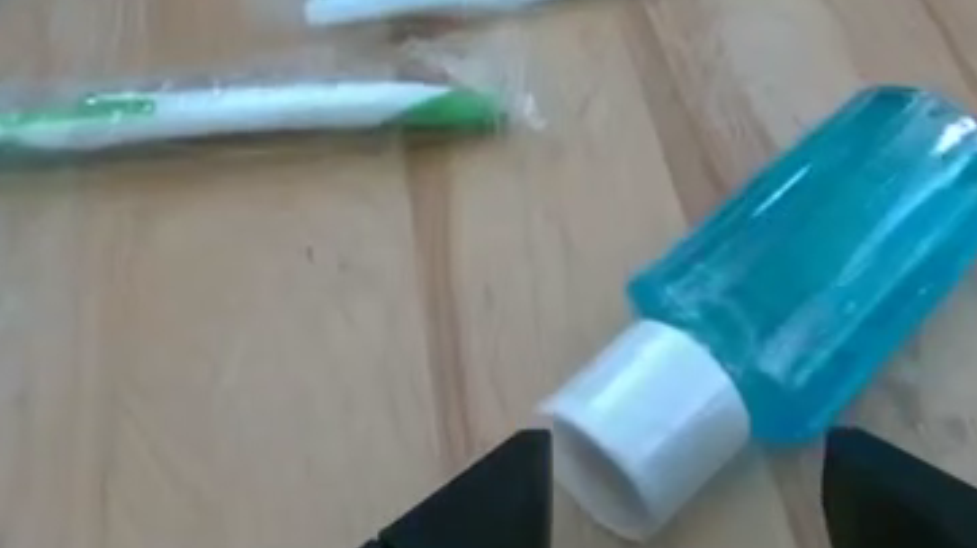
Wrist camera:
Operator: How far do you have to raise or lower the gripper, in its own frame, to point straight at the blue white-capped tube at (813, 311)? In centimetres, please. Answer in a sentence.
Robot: In the wrist camera image, the vertical offset of the blue white-capped tube at (813, 311) from the gripper's pointing line is 1.2 cm up.
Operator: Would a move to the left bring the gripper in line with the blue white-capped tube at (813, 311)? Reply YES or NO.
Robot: NO
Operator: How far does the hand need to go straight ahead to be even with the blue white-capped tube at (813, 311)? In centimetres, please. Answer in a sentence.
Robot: The gripper's remaining advance to be level with the blue white-capped tube at (813, 311) is 2.0 cm.
